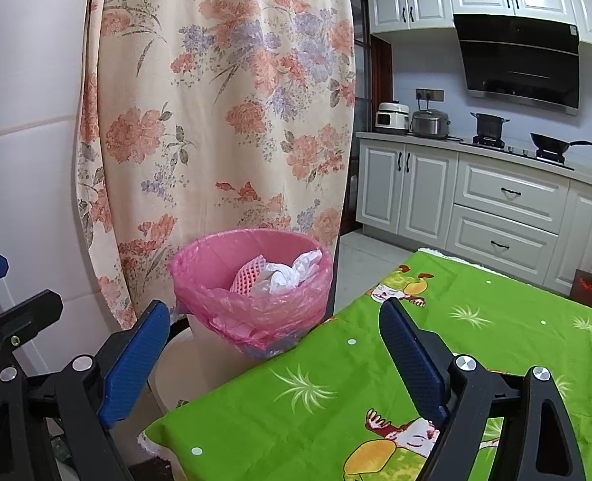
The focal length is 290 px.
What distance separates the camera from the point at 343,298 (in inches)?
60.13

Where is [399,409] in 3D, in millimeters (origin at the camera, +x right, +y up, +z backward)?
(114, -181, -263)

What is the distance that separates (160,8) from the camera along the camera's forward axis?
1.142 ft

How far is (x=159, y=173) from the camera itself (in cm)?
45.6

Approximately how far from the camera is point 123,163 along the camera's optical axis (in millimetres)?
406

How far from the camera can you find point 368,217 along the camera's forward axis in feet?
7.22

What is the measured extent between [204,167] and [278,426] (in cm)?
47.4

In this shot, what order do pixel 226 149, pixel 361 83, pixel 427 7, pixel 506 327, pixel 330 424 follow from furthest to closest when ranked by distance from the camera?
pixel 361 83, pixel 427 7, pixel 226 149, pixel 506 327, pixel 330 424

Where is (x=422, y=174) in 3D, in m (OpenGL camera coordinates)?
(0.832, 0.416, -1.751)

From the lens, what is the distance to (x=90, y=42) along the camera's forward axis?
0.961 ft

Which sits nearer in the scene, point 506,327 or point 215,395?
point 215,395

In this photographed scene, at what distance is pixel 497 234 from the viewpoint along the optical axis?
1.46 meters

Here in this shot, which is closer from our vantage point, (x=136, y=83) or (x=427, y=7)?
(x=136, y=83)

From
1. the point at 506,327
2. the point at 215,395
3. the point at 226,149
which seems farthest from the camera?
the point at 226,149

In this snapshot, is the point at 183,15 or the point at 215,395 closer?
the point at 215,395

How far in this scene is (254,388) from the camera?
0.30 meters

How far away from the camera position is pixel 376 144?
1950 millimetres

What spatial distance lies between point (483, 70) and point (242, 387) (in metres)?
2.25

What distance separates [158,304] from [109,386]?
0.04 m

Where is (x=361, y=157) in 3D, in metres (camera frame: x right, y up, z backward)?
(0.495, 0.609, -2.073)

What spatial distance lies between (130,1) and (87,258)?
1.500ft

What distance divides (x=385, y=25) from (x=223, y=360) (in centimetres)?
238.1
